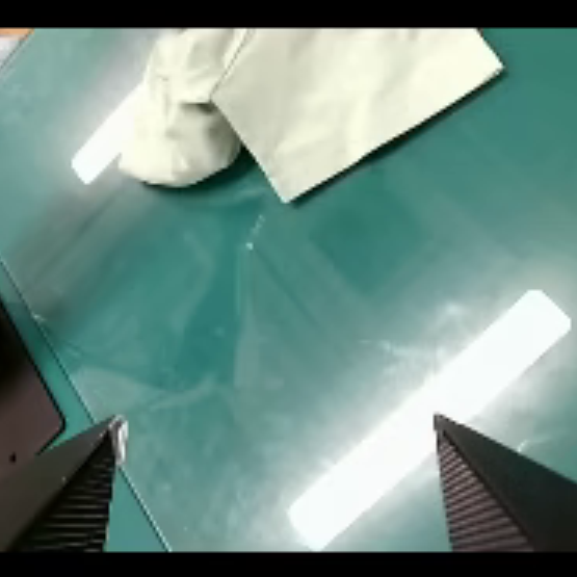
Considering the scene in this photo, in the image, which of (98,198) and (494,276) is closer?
(494,276)

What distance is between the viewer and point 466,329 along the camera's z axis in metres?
0.43

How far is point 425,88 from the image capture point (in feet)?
1.59

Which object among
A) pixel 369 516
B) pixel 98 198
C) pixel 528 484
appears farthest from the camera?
pixel 98 198

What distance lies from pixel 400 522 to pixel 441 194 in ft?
0.67

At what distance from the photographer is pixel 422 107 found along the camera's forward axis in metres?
0.48

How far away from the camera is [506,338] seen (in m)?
0.42

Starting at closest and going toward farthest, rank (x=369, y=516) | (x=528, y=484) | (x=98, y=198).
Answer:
(x=528, y=484)
(x=369, y=516)
(x=98, y=198)

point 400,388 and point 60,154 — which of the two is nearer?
point 400,388

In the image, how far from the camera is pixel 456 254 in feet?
1.47

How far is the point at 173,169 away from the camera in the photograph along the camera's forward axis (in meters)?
0.54

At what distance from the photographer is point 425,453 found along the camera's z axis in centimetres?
42.5

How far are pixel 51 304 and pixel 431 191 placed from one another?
325 mm

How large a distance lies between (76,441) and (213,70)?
43.0 centimetres

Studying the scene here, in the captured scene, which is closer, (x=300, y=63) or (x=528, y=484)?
(x=528, y=484)

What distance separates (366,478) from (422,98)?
24.9 cm

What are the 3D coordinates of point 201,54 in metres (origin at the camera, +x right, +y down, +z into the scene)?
(-0.064, -0.171, 0.531)

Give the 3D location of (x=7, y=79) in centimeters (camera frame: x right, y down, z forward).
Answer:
(-27.3, -20.4, 69.2)

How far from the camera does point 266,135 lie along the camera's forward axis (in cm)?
50.9

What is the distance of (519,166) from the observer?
0.45m

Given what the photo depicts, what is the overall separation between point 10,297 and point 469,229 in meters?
0.39

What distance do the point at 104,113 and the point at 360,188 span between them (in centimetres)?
25.9

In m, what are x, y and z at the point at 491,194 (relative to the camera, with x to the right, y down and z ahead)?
(0.123, -0.057, 0.450)
